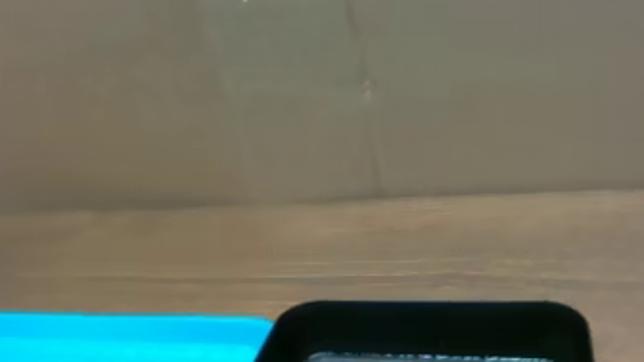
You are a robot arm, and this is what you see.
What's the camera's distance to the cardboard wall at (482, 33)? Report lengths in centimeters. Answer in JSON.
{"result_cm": 55.4}
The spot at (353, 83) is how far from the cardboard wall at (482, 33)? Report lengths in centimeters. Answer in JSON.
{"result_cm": 12.7}
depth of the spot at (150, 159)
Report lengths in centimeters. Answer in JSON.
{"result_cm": 73.2}
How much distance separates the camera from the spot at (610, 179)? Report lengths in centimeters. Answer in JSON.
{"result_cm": 57.7}
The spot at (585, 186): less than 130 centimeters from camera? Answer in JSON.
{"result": true}
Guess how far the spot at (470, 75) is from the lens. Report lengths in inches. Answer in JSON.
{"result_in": 22.6}
